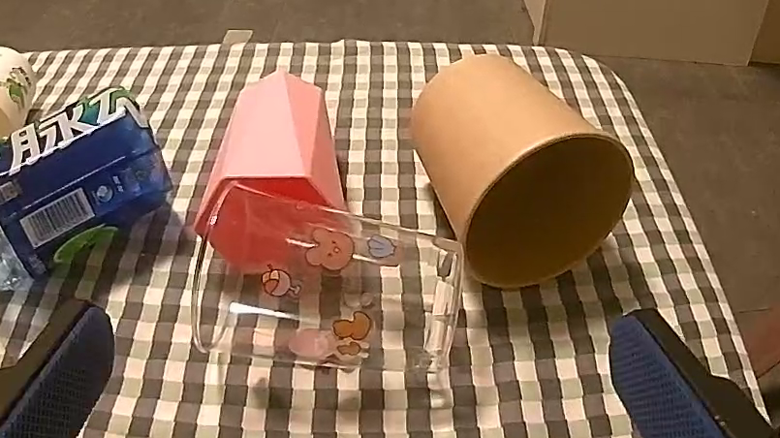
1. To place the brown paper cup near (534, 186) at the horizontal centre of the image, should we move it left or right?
left
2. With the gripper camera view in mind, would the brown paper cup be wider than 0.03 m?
yes
